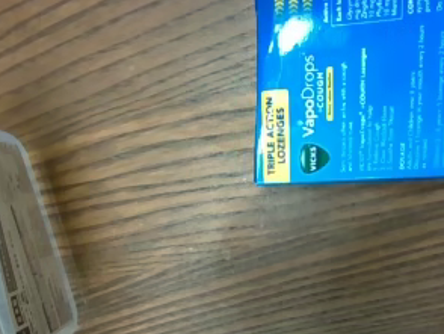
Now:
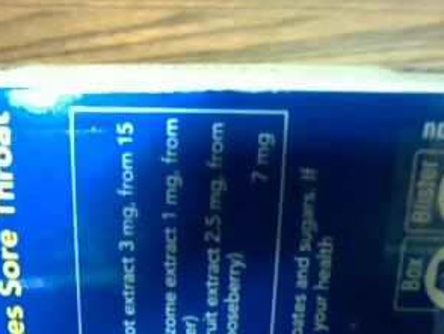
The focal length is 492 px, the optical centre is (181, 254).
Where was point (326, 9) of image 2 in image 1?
out of view
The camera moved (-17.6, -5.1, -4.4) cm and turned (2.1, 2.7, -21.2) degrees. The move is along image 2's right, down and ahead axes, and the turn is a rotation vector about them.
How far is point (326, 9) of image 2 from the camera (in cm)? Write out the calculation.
In image 1: out of view, so can't triangulate
Depth ≈ 28.9 cm
